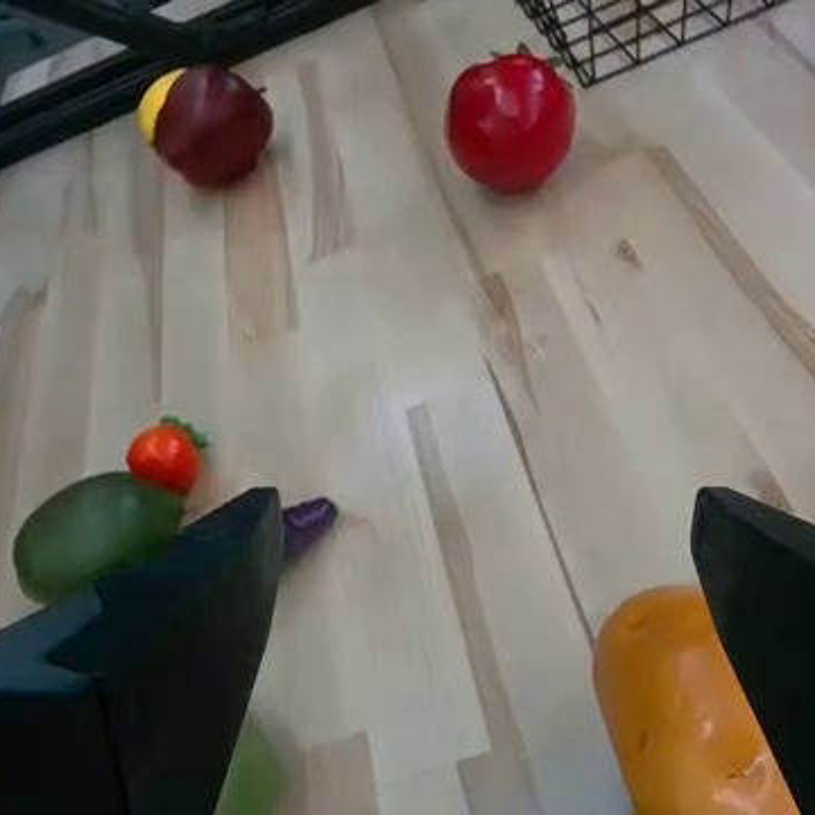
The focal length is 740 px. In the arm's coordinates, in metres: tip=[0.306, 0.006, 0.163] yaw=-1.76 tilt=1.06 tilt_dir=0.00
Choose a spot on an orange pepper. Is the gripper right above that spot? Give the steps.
Orange pepper: pixel (689, 702)
Spot straight below the gripper: (622, 736)
Error right in the picture ≈ 0.019 m
Error up in the picture ≈ 0.005 m
Picture right, in the arm's axes = (cos(yaw), sin(yaw)) = (cos(-1.76), sin(-1.76)) = (-0.188, -0.982)
Picture up, in the arm's axes = (-sin(yaw), cos(yaw)) = (0.982, -0.188)
Move = error right × picture right + error up × picture up = 0.019 × (-0.188, -0.982) + 0.005 × (0.982, -0.188) = (0.001, -0.020) m
Goal = tip + move = (0.306, 0.006) + (0.001, -0.020) = (0.307, -0.014) m
Distance to move = √(0.001² + (-0.020)²) = 0.02002 m
Lined up (within 0.02 m)? 0.02002 ≥ 0.02, so no
